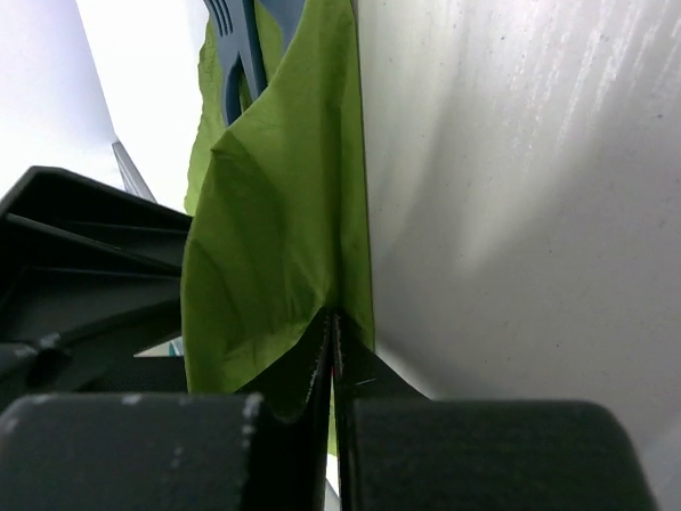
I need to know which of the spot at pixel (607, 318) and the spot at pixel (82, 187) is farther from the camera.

The spot at pixel (82, 187).

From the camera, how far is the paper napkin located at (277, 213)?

13.6 cm.

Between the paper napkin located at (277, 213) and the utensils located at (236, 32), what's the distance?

5.7 cm.

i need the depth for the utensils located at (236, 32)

13.7 cm.

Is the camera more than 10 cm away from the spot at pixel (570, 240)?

No.

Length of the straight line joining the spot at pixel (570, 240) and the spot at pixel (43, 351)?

10.1 cm.

